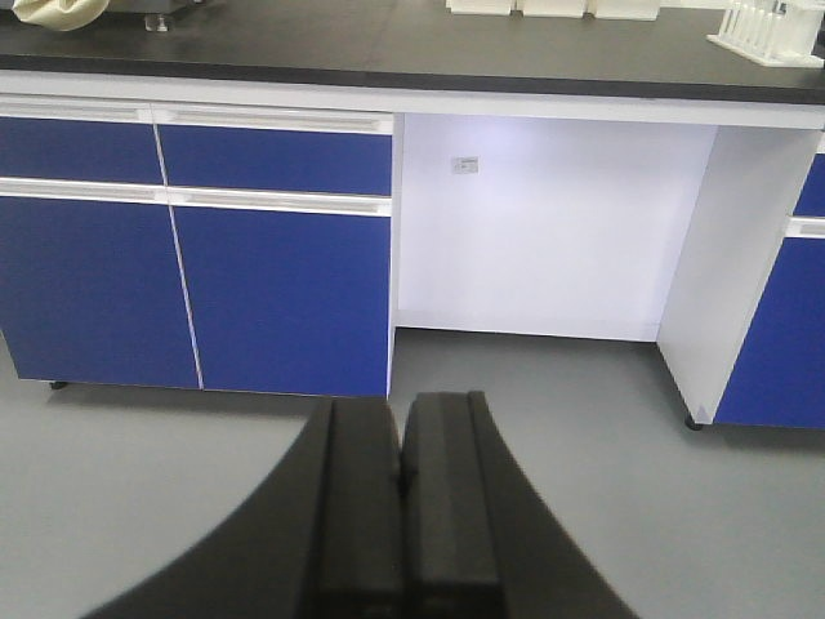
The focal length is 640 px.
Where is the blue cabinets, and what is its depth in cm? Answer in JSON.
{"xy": [277, 258], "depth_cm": 114.5}
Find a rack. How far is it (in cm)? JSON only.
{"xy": [771, 29], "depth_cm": 106.3}
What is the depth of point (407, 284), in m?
1.567
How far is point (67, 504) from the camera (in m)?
1.133
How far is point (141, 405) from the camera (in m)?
1.349
